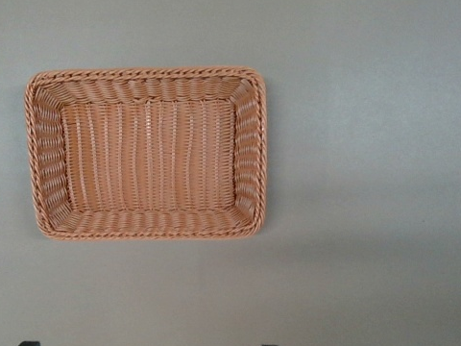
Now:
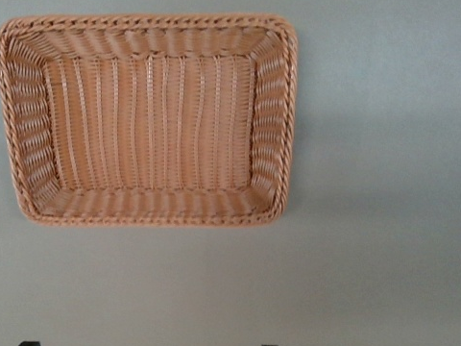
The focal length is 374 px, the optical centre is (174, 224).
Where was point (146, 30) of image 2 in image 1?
[145, 79]
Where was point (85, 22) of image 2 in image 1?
[97, 74]
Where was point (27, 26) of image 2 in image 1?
[51, 78]
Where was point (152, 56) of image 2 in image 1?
[150, 100]
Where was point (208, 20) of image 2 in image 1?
[194, 71]
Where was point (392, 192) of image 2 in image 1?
[356, 210]
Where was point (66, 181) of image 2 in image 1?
[77, 204]
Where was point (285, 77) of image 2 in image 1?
[257, 114]
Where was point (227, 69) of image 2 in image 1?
[211, 110]
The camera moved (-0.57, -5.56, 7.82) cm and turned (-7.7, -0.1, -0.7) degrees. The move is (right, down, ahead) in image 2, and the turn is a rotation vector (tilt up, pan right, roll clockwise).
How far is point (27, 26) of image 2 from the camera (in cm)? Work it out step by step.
Match in image 1: (51, 78)
Lens distortion: small
Without the rotation = (51, 78) rotated by (7.7, 0.1, 0.7) degrees = (46, 15)
Disparity in x = 46 - 27 = 19 px
Pixels from centre = 46 - 174 = -128 px
Depth = (focal length × move right - pixels from centre × move ahead) / disparity = (374 × (-0.57) - (-128) × 7.82) / 19 = (-213.18 - (-1000.96)) / 19 = 787.78 / 19 = 41.5 cm
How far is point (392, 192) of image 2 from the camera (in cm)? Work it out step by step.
Match in image 1: (356, 210)
Lens distortion: small
Without the rotation = (356, 210) rotated by (7.7, 0.1, 0.7) degrees = (360, 161)
Disparity in x = 360 - 392 = -32 px
Pixels from centre = 360 - 174 = 186 px
Depth = (focal length × move right - pixels from centre × move ahead) / disparity = (374 × (-0.57) - 186 × 7.82) / (-32) = (-213.18 - 1454.52) / (-32) = -1667.7 / (-32) = 52.1 cm
